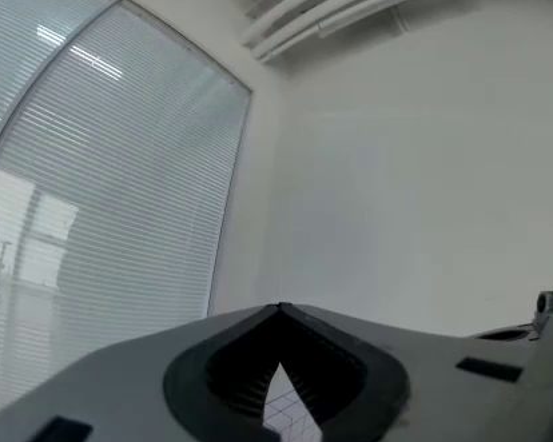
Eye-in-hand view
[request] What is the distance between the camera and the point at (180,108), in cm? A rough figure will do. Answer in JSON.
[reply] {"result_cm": 89}
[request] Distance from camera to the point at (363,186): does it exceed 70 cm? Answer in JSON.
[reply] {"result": true}
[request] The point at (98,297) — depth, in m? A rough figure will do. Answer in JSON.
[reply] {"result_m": 0.59}
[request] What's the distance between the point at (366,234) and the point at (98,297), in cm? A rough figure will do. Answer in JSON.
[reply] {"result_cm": 113}
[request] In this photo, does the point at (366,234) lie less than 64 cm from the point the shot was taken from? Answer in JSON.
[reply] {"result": false}
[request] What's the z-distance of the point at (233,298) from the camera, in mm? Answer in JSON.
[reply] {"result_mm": 1051}
